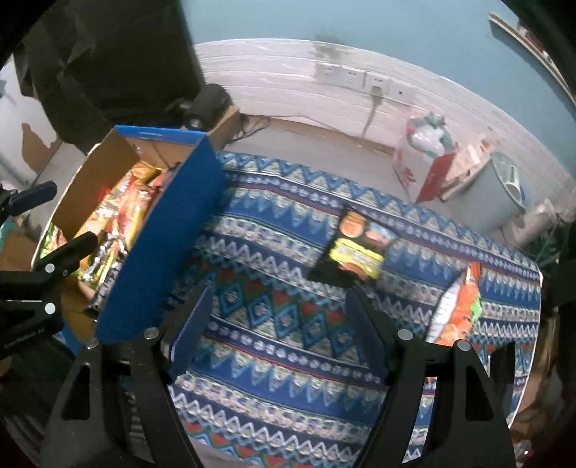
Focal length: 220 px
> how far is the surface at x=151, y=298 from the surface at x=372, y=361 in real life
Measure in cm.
I'd say 25.4 cm.
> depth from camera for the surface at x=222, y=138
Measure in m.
Roughly 0.849 m.
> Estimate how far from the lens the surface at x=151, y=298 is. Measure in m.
Depth: 0.233 m.
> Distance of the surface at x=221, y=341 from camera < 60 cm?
Yes
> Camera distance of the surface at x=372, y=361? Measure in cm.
That's 7.1 cm.
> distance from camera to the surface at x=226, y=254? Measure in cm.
Approximately 27.5 cm.
